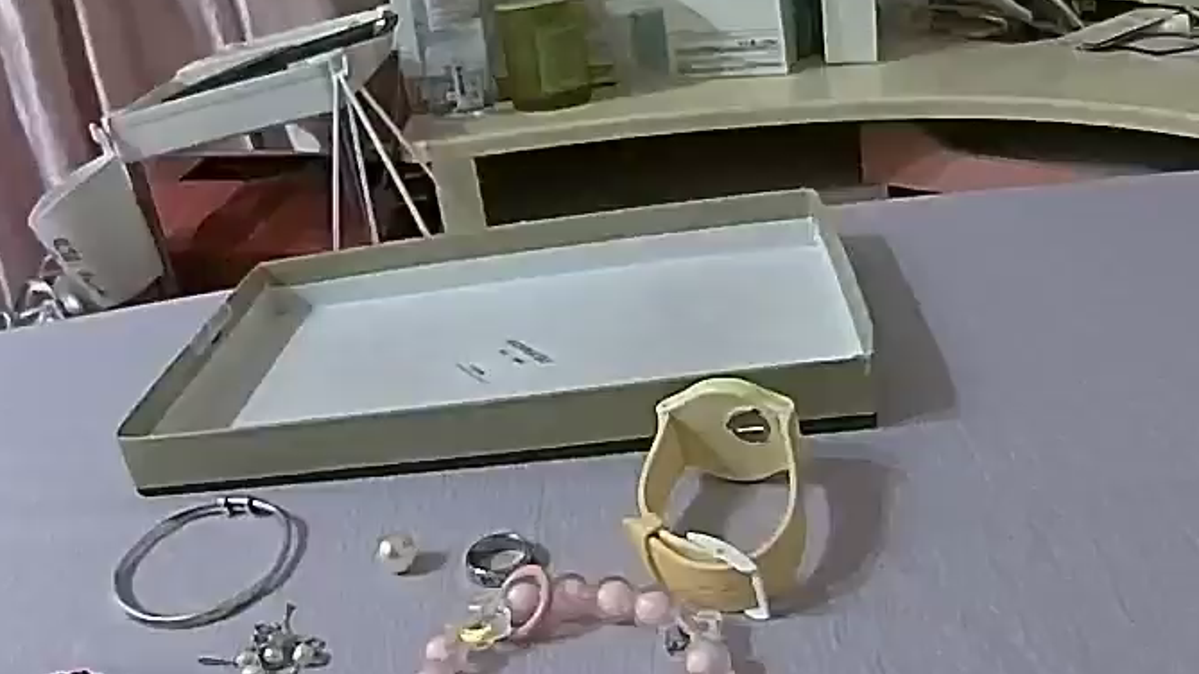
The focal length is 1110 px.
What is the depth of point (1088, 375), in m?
0.386
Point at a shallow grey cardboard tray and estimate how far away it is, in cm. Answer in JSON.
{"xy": [172, 452], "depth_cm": 42.4}
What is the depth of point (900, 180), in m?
0.887
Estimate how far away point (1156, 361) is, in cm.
38.3
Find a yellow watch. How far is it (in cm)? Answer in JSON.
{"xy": [730, 429], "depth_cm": 35.4}
